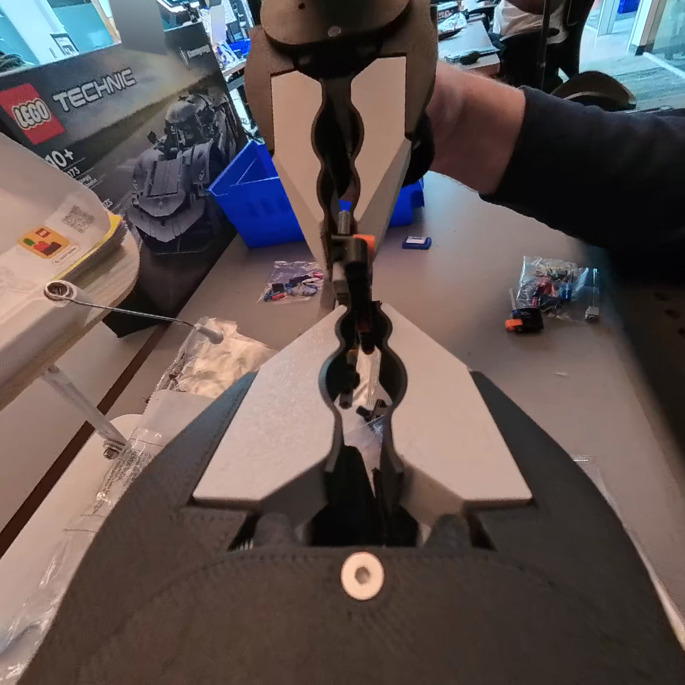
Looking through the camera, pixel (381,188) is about 14.4 cm away.
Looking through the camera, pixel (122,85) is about 40.6 cm away.
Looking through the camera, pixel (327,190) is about 15.7 cm away.
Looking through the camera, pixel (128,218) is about 41.5 cm away.
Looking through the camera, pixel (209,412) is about 8.4 cm away.
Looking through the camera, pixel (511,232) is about 41.9 cm away.
